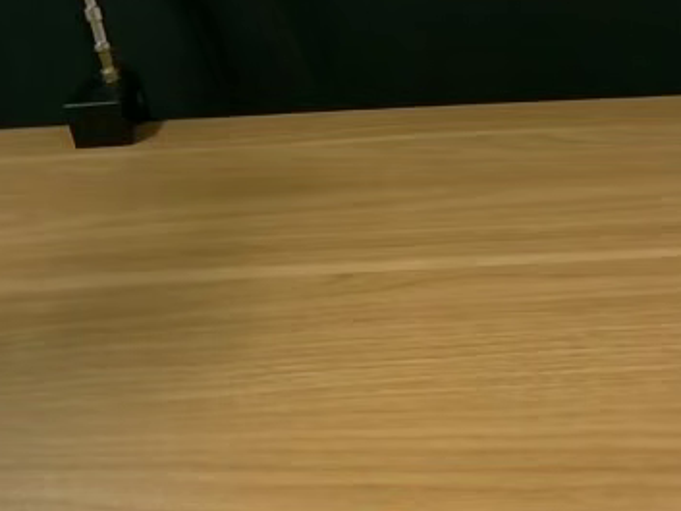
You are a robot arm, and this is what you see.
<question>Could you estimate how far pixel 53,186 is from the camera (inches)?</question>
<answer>21.5in.</answer>
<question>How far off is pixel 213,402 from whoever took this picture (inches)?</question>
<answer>13.3in.</answer>
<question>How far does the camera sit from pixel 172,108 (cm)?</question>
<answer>75.8cm.</answer>
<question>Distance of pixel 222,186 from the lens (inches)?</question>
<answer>20.6in.</answer>
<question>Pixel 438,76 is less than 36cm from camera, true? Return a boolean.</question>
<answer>False</answer>
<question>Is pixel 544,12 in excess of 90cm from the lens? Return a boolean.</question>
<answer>False</answer>
